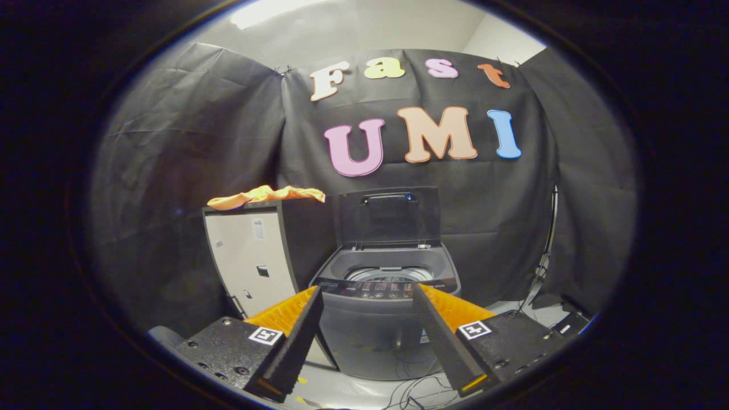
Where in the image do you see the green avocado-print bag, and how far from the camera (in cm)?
I'd need a view that shows the green avocado-print bag, and this one doesn't.
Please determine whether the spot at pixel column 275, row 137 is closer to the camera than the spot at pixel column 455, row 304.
No.
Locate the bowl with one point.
I can't spot any bowl.
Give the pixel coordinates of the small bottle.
This photo doesn't show any small bottle.
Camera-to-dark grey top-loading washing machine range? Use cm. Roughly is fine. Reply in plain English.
Approximately 35 centimeters.
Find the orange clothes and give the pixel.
column 267, row 196
